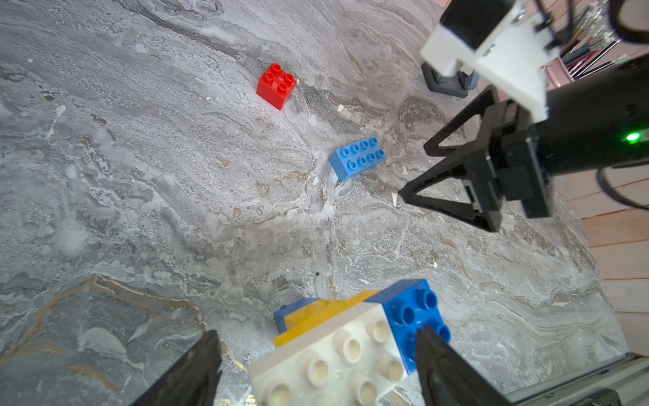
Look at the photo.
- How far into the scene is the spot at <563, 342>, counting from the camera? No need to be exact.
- Approx. 35 centimetres
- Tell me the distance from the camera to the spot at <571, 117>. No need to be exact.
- Approx. 14 centimetres
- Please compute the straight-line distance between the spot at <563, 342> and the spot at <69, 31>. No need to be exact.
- Approx. 70 centimetres
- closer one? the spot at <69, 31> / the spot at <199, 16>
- The spot at <69, 31>
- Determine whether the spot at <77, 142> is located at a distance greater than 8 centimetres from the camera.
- Yes
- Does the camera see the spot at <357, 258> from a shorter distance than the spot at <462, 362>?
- No
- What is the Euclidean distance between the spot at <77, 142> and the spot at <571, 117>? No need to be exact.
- Approx. 34 centimetres
